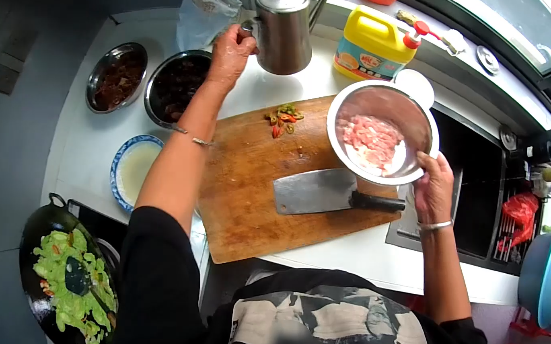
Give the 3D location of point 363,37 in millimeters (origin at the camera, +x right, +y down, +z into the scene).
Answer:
(163, -262, 400)

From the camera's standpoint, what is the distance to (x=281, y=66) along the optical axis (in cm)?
46.9

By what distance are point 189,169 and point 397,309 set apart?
12.87 inches

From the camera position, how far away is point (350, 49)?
17.95 inches

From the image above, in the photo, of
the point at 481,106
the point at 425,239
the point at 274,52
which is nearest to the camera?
the point at 425,239

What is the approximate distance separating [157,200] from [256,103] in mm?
367

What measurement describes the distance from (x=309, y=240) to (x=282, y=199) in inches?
4.13

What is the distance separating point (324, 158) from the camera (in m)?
0.531

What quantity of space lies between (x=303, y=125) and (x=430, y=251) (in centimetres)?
36.2

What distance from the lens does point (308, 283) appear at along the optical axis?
41.0cm

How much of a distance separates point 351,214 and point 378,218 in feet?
0.236

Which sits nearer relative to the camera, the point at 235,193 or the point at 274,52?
the point at 274,52

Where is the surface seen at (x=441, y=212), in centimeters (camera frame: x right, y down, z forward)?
(25.0, 5.3, 30.8)

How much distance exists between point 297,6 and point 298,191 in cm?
36.0

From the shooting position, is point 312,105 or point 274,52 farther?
point 312,105

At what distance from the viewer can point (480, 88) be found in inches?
19.08

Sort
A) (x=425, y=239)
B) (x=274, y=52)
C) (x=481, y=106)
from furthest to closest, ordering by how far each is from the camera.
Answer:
1. (x=481, y=106)
2. (x=274, y=52)
3. (x=425, y=239)

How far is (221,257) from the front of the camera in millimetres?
503

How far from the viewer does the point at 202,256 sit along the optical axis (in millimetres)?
520

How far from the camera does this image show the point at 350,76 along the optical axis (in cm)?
54.4

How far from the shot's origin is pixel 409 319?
22.9cm

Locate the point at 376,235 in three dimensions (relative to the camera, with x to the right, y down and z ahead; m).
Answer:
(0.233, 0.142, 0.522)

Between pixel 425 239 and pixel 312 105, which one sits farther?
pixel 312 105
